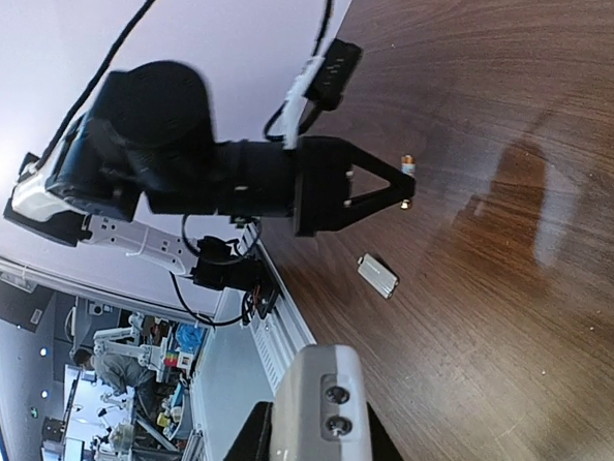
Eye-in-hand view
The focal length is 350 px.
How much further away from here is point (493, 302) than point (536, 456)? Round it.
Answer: That's about 7 cm.
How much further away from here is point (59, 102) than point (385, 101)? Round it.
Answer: That's about 16 cm.
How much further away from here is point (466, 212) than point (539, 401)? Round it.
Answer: That's about 11 cm.
